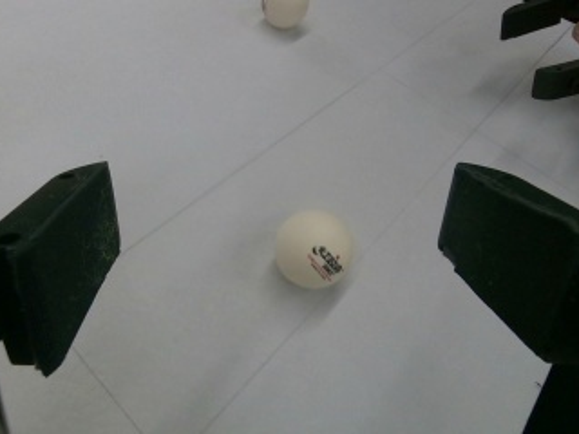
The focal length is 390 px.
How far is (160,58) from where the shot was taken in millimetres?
293

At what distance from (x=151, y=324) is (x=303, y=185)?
12.4 centimetres

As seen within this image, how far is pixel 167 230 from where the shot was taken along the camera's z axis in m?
0.214

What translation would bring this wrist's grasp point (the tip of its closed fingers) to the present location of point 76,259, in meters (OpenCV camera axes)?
(-0.038, 0.013, -0.032)

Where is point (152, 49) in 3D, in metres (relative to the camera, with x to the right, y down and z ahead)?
(-0.107, -0.131, 0.298)

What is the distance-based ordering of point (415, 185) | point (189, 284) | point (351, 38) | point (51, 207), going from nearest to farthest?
1. point (51, 207)
2. point (189, 284)
3. point (415, 185)
4. point (351, 38)

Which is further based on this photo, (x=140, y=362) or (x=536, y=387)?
(x=536, y=387)

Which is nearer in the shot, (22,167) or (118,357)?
(118,357)

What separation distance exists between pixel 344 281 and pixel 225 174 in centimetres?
9.7

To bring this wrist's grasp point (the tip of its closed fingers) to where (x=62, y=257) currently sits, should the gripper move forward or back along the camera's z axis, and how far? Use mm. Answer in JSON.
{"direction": "back", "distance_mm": 38}

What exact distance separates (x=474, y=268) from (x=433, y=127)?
24.5 cm

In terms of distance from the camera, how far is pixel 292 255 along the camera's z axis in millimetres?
188

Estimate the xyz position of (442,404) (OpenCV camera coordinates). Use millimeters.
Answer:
(73, 90, 194)

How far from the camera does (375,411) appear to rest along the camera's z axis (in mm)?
186

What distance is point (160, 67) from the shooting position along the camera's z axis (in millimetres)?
287

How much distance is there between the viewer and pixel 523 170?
30.4 centimetres

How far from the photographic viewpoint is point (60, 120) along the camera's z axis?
0.792 feet

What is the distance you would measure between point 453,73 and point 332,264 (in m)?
0.262

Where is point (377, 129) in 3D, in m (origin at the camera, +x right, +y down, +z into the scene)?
(0.064, -0.065, 0.297)

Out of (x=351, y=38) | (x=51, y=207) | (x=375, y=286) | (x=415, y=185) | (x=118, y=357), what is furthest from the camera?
(x=351, y=38)

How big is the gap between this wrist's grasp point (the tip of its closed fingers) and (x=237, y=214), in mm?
125

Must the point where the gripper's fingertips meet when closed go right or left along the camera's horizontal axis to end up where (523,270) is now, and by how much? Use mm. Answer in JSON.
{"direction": "right", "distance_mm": 50}

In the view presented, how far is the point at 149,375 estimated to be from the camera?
0.171m

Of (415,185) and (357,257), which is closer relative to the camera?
(357,257)

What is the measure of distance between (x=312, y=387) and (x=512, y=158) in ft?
0.777

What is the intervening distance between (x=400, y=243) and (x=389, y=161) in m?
0.067

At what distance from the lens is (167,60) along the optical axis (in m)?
0.294
